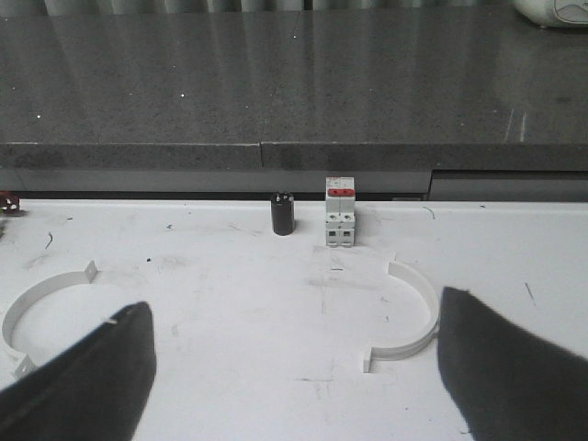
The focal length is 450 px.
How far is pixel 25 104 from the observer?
71.6 centimetres

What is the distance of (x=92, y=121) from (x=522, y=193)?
0.610 meters

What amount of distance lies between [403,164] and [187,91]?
36.7cm

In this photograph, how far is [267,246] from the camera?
572 mm

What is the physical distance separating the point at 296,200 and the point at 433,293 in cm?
24.1

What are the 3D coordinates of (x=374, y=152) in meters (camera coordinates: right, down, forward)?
(0.107, -0.074, 0.579)

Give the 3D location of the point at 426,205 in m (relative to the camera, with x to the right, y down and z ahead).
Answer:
(0.186, -0.006, 0.622)

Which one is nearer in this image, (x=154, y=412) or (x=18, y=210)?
(x=154, y=412)

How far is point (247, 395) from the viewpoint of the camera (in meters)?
0.416

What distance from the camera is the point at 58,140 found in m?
0.618

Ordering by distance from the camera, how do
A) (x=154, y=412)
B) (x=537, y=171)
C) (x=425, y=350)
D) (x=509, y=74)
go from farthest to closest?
1. (x=509, y=74)
2. (x=537, y=171)
3. (x=425, y=350)
4. (x=154, y=412)

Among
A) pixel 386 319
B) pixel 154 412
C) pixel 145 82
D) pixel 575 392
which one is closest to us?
pixel 575 392

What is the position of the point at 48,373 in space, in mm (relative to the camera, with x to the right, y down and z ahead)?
(-43, 29, 81)

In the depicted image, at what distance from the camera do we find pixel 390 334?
0.461 meters

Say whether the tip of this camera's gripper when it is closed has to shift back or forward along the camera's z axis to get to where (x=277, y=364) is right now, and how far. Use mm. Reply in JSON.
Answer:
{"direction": "forward", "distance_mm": 323}

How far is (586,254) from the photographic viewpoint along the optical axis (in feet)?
1.756

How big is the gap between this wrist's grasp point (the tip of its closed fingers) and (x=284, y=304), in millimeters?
388

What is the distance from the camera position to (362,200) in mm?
646

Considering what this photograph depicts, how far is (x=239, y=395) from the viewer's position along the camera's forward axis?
41.6 cm

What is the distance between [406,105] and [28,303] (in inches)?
21.39

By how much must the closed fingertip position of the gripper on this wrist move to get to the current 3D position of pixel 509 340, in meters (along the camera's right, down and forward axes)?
(0.039, -0.007, -0.028)

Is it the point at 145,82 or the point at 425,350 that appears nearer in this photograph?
the point at 425,350

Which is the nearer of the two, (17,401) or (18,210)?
(17,401)

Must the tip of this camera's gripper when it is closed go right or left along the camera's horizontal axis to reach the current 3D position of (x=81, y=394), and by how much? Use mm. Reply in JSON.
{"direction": "left", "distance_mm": 40}

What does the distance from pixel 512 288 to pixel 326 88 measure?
0.396 m

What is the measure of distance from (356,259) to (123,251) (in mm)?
294

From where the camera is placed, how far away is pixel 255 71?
78.4 centimetres
